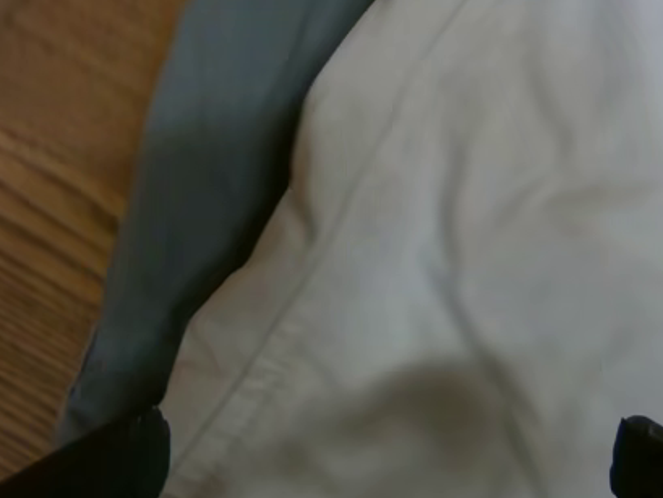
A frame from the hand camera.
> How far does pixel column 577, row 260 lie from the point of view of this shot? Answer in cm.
13.0 cm
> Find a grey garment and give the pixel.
column 213, row 135
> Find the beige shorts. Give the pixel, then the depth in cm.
column 605, row 200, 13.3 cm
